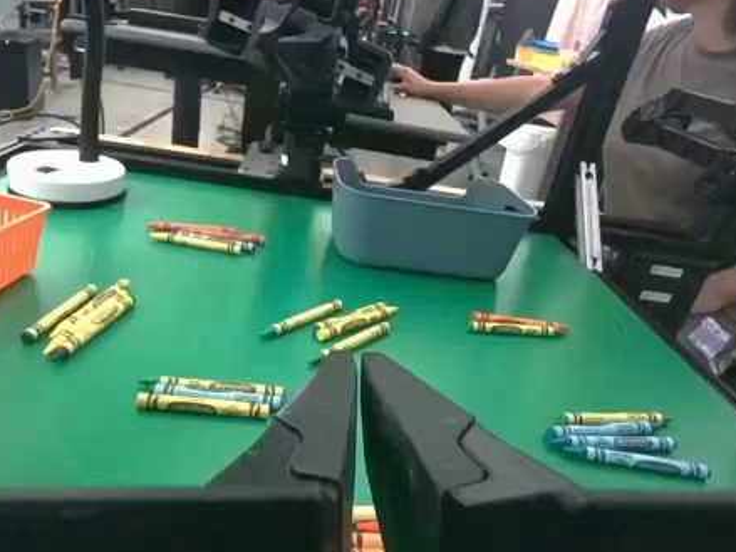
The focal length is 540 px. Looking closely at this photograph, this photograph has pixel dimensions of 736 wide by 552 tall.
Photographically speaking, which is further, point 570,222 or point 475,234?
point 570,222

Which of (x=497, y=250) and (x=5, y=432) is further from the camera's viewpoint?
(x=497, y=250)

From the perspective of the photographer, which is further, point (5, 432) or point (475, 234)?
point (475, 234)

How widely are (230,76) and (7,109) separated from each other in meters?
3.639

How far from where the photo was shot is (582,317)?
0.548m

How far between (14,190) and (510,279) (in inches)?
21.19

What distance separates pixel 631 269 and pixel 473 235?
1.243 feet

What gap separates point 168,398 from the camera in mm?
313

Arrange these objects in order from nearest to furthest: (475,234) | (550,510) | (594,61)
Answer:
(550,510), (475,234), (594,61)

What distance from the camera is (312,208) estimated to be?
0.685 metres

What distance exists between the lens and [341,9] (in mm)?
541

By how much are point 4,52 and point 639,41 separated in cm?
422.1

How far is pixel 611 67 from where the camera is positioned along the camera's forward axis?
697 mm

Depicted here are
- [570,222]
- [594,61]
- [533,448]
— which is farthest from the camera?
[570,222]

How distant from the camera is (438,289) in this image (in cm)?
54.3

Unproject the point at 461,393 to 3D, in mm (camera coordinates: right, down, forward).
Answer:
(65, 83, 393)

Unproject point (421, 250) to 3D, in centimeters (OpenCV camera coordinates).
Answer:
(5.2, -2.5, 55.6)

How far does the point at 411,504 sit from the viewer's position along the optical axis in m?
0.072

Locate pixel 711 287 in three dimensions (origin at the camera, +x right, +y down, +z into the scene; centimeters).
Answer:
(49.4, 1.7, 83.7)

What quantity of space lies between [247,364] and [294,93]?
41.4 centimetres

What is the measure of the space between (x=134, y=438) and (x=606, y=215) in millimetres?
773

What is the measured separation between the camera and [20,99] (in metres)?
3.668

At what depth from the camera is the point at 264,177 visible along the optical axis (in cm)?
71.7
